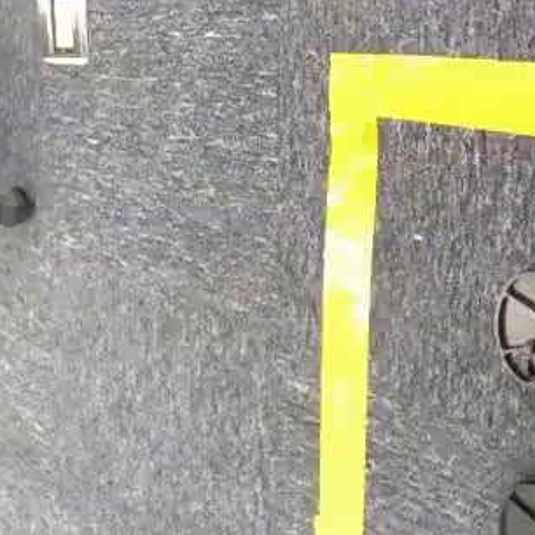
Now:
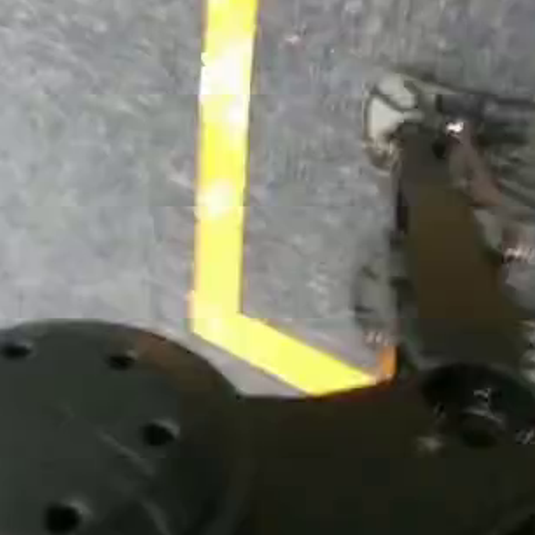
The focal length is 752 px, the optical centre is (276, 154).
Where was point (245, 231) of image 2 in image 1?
[370, 445]
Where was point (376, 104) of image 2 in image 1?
[513, 305]
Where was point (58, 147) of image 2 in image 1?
[170, 348]
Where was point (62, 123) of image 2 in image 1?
[174, 322]
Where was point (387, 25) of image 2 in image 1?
[520, 220]
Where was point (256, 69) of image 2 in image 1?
[377, 266]
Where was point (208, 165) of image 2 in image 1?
[329, 369]
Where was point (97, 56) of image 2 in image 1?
[211, 254]
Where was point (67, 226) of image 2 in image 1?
[176, 433]
